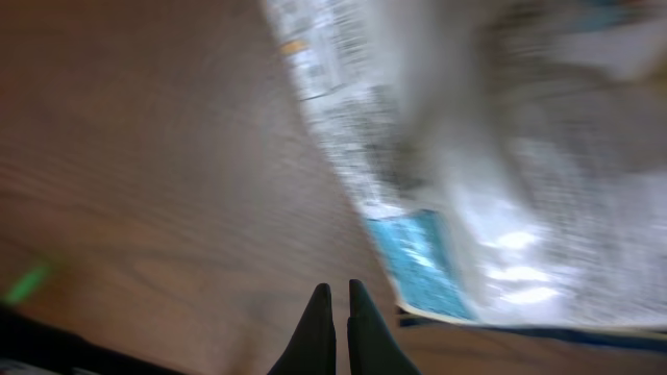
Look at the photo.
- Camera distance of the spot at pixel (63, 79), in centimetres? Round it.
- 16 centimetres.
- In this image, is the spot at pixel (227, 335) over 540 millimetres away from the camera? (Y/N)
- N.
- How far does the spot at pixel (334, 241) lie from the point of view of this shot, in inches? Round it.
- 7 inches.
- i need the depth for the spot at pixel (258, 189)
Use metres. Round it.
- 0.17 metres.
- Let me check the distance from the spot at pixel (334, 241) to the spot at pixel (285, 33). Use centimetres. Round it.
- 11 centimetres.
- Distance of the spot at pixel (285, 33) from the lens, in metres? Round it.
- 0.13 metres.
